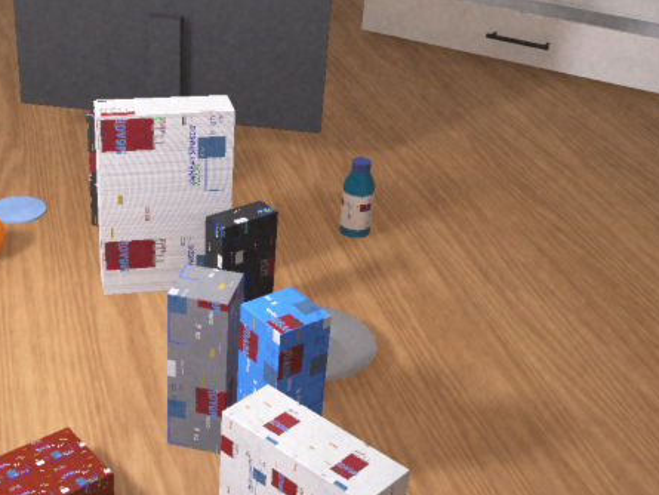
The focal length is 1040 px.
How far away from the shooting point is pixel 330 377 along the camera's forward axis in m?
1.331

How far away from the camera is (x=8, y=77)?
2.220m

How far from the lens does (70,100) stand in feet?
6.061

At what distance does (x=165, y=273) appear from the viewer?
58.88 inches

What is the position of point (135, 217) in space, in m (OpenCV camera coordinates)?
(-0.271, -0.043, 1.438)

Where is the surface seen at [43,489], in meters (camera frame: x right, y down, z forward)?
(-0.302, 0.257, 1.071)

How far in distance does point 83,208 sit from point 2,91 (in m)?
0.577

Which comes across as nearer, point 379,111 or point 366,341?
point 366,341

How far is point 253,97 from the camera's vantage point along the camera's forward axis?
181.2cm

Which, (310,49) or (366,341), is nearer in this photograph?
(366,341)

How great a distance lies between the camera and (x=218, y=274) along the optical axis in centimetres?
115.4

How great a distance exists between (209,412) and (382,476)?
0.363m

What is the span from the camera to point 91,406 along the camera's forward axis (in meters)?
1.261

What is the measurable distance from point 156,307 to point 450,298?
0.436m

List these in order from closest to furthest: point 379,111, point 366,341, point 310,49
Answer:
point 366,341 → point 310,49 → point 379,111

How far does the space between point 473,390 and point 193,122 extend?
513mm

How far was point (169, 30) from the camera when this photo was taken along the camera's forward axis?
1.741 m
